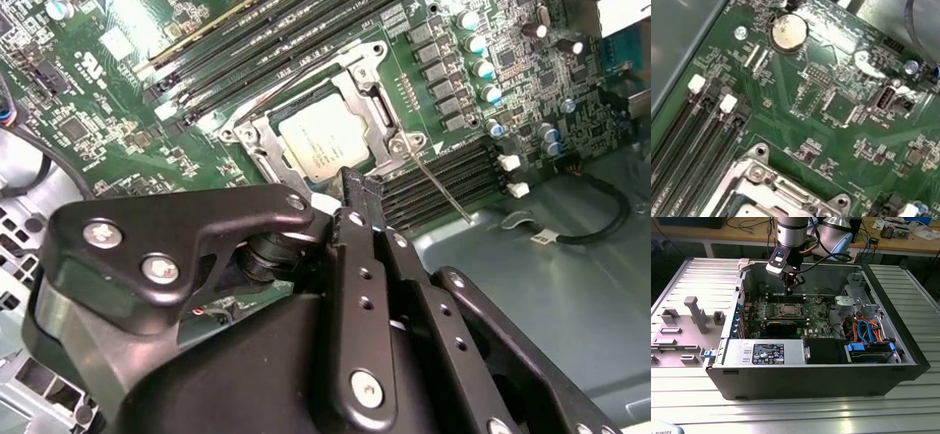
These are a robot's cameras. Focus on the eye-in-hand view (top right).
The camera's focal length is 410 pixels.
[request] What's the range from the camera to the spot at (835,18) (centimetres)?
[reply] 25.2 cm.
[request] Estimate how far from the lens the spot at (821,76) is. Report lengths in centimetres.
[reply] 24.7 cm.
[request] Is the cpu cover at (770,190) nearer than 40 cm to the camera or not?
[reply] Yes.
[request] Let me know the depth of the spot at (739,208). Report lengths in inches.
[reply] 8.9 in.
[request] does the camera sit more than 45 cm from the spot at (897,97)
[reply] No.
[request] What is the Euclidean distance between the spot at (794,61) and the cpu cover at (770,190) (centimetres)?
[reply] 7.6 cm.
